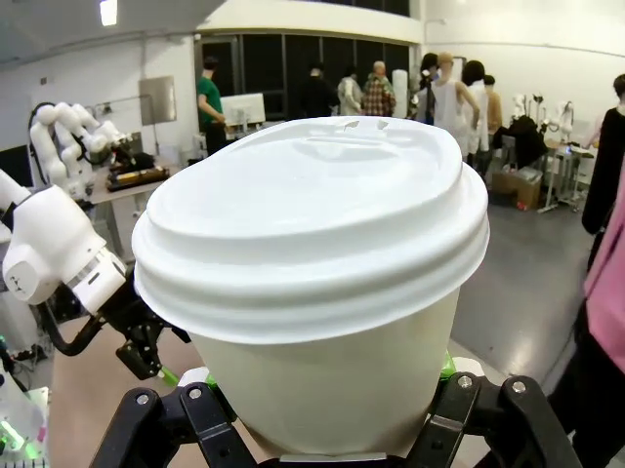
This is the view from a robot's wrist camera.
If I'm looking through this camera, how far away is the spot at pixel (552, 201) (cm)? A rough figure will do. Depth: 402cm.
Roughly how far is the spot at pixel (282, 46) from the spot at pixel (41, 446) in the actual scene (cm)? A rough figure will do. I'd say 661cm.
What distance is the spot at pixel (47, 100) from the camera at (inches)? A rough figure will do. 169in, roughly.
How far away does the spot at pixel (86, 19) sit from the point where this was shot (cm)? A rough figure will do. It's 333cm away.
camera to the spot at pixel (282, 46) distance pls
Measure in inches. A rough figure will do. I'd estimate 227in.
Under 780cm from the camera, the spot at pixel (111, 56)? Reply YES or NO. YES
